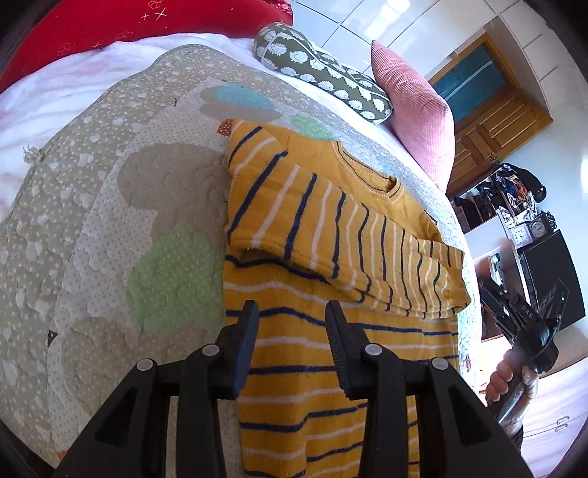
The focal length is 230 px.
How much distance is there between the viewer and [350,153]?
1.201ft

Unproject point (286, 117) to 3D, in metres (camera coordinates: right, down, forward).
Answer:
(-0.009, -0.208, 0.319)

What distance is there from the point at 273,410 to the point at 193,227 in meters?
0.154

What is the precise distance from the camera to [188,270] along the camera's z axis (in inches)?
6.31

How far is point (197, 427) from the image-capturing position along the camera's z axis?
1.67 inches

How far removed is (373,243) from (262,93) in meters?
0.300

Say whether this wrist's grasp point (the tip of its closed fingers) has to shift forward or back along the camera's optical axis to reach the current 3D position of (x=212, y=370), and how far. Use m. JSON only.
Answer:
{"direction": "back", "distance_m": 0.063}

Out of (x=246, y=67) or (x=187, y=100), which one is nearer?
(x=187, y=100)

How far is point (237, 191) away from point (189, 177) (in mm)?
60

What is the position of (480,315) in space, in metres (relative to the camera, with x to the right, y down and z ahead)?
(0.558, 0.203, 0.471)

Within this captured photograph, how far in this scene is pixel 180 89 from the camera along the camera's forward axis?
232mm

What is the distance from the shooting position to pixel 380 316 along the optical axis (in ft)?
0.743

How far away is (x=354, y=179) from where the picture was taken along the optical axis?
12.72 inches

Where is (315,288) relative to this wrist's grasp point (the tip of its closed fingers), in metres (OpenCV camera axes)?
(0.020, 0.001, 0.059)

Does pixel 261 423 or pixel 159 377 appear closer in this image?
pixel 159 377

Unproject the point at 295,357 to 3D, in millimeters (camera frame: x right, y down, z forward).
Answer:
(2, 78, 147)

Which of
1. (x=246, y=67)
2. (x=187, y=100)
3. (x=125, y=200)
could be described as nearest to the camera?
(x=125, y=200)

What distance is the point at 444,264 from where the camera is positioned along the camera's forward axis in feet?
1.026

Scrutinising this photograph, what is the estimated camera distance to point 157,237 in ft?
0.511

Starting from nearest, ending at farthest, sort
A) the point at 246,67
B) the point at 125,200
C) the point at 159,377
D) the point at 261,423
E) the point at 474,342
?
1. the point at 159,377
2. the point at 261,423
3. the point at 125,200
4. the point at 246,67
5. the point at 474,342

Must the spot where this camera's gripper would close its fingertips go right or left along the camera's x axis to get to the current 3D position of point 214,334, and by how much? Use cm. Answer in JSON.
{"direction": "left", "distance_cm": 5.7}

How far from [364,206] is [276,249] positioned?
147mm

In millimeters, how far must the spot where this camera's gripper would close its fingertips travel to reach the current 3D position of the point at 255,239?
58

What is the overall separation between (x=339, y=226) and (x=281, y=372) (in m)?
0.143

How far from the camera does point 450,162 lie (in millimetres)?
553

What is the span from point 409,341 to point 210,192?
286 millimetres

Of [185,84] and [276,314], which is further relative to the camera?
[185,84]
